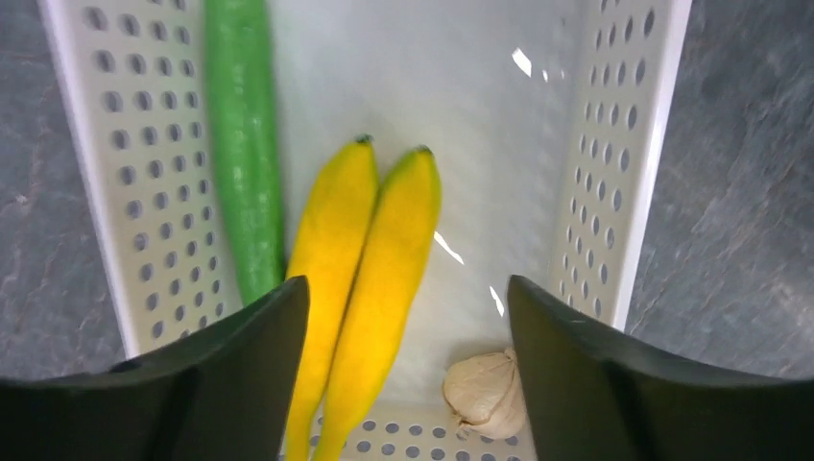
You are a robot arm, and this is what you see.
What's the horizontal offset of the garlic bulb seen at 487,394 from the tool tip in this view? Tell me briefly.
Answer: Looks like 4.2 centimetres right.
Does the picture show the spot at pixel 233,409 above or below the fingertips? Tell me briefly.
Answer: In the picture, the spot at pixel 233,409 is below the fingertips.
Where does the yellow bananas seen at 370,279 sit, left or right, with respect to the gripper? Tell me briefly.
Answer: Left, judging by the image.
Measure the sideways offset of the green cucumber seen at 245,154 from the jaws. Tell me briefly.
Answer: Estimate: 8.2 centimetres left.
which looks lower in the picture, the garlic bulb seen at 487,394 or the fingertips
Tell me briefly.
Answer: In the picture, the garlic bulb seen at 487,394 appears lower than the fingertips.
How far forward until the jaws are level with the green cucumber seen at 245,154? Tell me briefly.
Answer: The green cucumber seen at 245,154 is 8.2 centimetres ahead.
